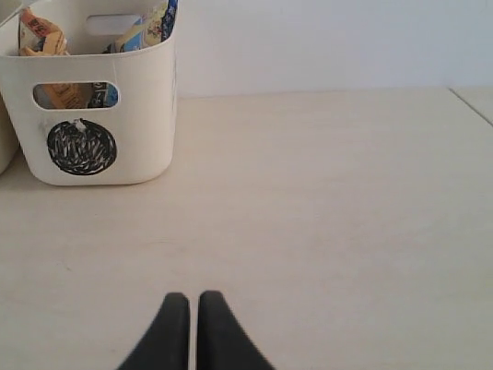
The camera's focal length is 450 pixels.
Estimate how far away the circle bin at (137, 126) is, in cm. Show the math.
Real span: about 16.4 cm
Opposite edges: (2, 92), (175, 92)
Span in pixels = 175 - 2 = 173 px
Distance = focal length * real span / span in pixels = 450 * 16.4 / 173 = 42.7 cm
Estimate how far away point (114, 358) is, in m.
0.311
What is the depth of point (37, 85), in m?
0.408
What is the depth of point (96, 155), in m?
0.454
